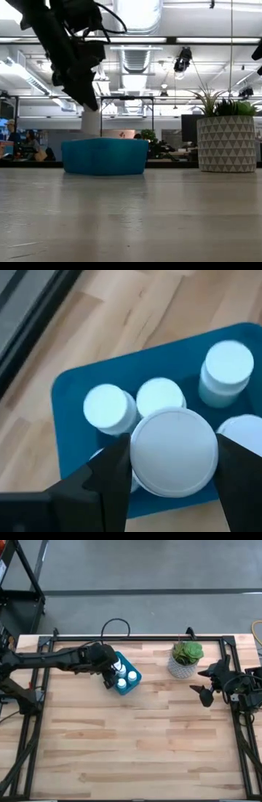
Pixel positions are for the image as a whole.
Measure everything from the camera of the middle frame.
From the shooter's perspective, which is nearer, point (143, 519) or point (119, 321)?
point (143, 519)

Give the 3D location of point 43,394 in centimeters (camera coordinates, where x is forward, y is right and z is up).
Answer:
(28.9, -10.3, 0.7)

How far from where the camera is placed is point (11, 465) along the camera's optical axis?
27.5 centimetres

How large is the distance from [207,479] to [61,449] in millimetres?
136

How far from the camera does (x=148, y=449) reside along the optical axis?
9.3 cm

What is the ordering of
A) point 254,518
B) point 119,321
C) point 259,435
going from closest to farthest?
1. point 254,518
2. point 259,435
3. point 119,321

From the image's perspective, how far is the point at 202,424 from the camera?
0.094 m

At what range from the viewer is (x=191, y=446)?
0.092 metres

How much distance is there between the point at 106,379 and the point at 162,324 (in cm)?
10.5

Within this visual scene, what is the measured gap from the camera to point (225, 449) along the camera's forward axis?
8.5 cm

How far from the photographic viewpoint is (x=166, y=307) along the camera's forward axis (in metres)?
0.281

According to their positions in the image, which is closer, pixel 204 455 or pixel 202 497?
pixel 204 455

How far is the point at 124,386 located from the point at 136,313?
0.338 feet

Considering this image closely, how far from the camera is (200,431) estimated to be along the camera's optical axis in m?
0.093

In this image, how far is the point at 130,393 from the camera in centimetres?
25.0

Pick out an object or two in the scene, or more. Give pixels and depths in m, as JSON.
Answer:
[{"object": "basket", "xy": [70, 390], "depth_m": 0.215}, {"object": "white pill bottle", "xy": [173, 450], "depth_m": 0.092}]

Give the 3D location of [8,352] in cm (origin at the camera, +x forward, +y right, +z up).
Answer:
(29.8, -14.7, 5.9)

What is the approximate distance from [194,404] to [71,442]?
0.416ft
